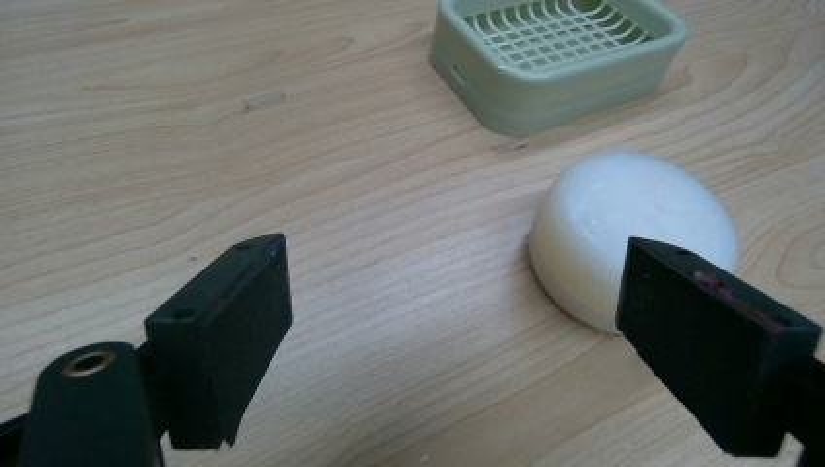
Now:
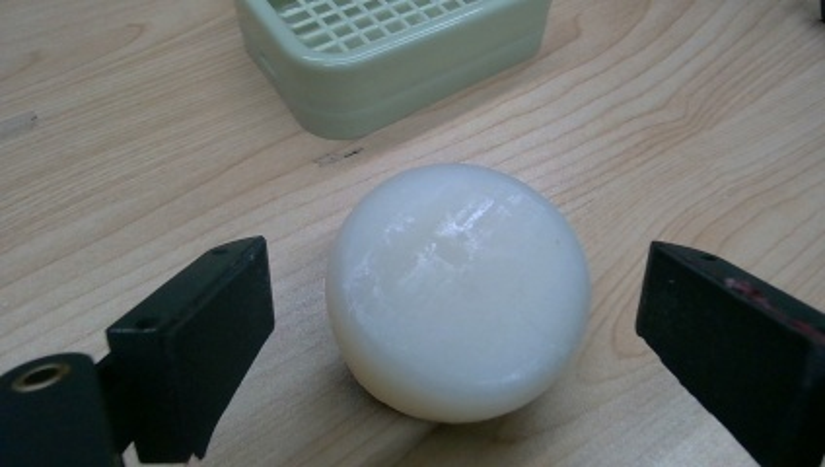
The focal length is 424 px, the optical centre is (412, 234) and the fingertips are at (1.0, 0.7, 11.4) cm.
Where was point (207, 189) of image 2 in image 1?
[414, 158]
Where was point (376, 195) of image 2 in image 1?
[580, 167]
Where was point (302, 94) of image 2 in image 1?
[493, 97]
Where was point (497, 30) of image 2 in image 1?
[638, 67]
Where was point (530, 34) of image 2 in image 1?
[657, 75]
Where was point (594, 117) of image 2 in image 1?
[706, 143]
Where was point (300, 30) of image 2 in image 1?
[499, 49]
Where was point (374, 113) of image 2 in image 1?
[540, 119]
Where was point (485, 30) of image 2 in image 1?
[631, 66]
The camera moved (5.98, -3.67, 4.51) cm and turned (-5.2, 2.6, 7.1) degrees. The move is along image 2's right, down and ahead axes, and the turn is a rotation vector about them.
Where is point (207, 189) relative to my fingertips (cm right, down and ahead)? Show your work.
Match in image 1: (414, 158)
Lens distortion: small
Corrected for the turn = (414, 158) rotated by (5.2, -2.6, -7.1) degrees = (383, 119)
Disparity in x = 383 - 207 = 176 px
Pixels from centre = 383 - 412 = -29 px
Depth = (focal length * move right - pixels from centre * move ahead) / disparity = (424 * 5.98 - (-29) * 4.51) / 176 = (2535.52 - (-130.79)) / 176 = 2666.31 / 176 = 15.1 cm
Right of the camera = (x - centre x) * depth / focal length = (207 - 412) * 15.1 / 424 = -7.3 cm
Down from the camera = (y - centre y) * depth / focal length = (189 - 234) * 15.1 / 424 = -1.6 cm
Offset = (right, down, depth) - fingertips = (-7.3, -1.6, 15.1) - (1.0, 0.7, 11.4) = (-8.3, -2.3, 3.7) cm
If I closed now, would that point be between the fingertips? no
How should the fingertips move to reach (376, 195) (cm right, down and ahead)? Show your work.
Match in image 1: (580, 167)
Lens distortion: small
Corrected for the turn = (580, 167) rotated by (5.2, -2.6, -7.1) degrees = (549, 109)
Disparity in x = 549 - 376 = 173 px
Pixels from centre = 549 - 412 = 137 px
Depth = (focal length * move right - pixels from centre * move ahead) / disparity = (424 * 5.98 - 137 * 4.51) / 173 = (2535.52 - 617.87) / 173 = 1917.65 / 173 = 11.1 cm
Right of the camera = (x - centre x) * depth / focal length = (376 - 412) * 11.1 / 424 = -0.9 cm
Down from the camera = (y - centre y) * depth / focal length = (195 - 234) * 11.1 / 424 = -1.0 cm
Offset = (right, down, depth) - fingertips = (-0.9, -1.0, 11.1) - (1.0, 0.7, 11.4) = (-1.9, -1.7, -0.3) cm
If I closed now, would that point be between the fingertips? maybe
